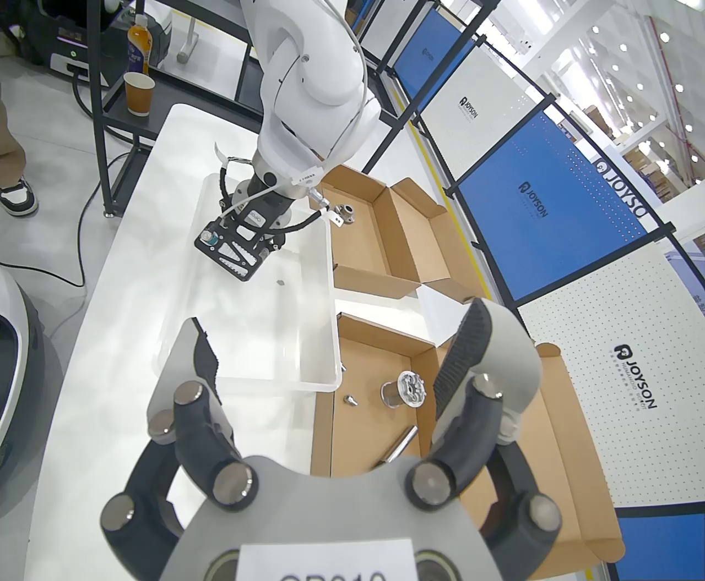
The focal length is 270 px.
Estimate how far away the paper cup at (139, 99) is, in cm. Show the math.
Physical size ≈ 10.4 cm
Edges: (139, 72), (139, 115)
Size in the image = 115 - 72 = 43 px
Depth = focal length × physical size / size in the image = 270 × 10.4 / 43 = 65.3 cm
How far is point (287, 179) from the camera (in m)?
0.285
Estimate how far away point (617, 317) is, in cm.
153.0
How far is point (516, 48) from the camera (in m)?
2.487
